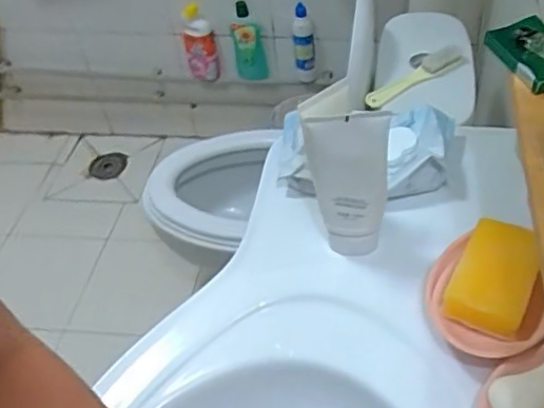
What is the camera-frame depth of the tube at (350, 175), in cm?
59.7
